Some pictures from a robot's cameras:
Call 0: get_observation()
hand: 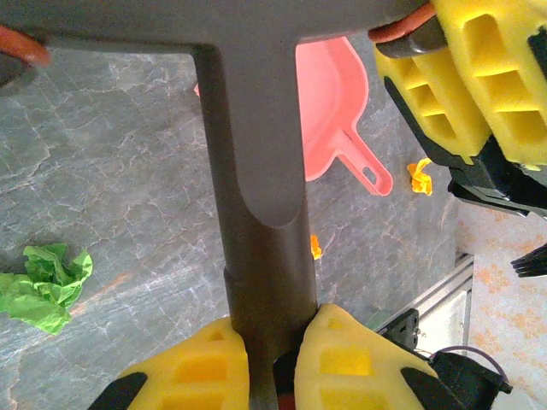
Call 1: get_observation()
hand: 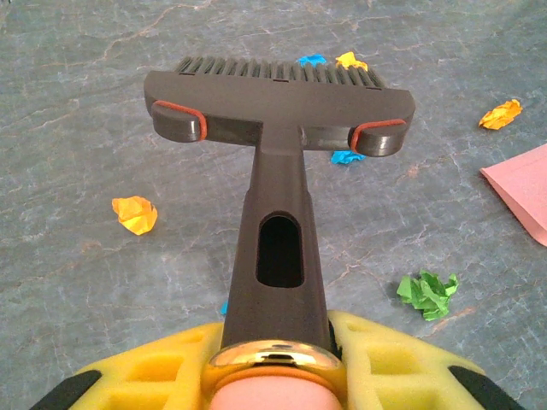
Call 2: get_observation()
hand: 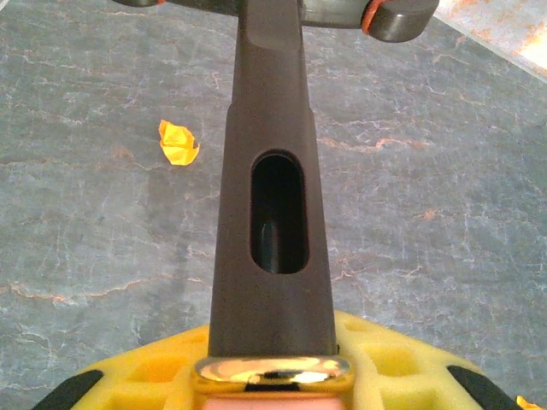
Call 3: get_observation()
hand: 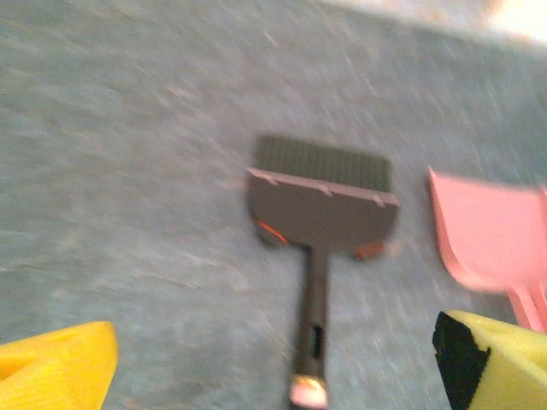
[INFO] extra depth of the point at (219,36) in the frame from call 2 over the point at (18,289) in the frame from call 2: 125 mm.
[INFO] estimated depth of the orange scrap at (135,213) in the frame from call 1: 347 mm.
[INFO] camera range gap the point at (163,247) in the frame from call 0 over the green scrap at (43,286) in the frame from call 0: 59 mm.
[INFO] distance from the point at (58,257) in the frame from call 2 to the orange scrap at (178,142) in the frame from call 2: 156 mm.
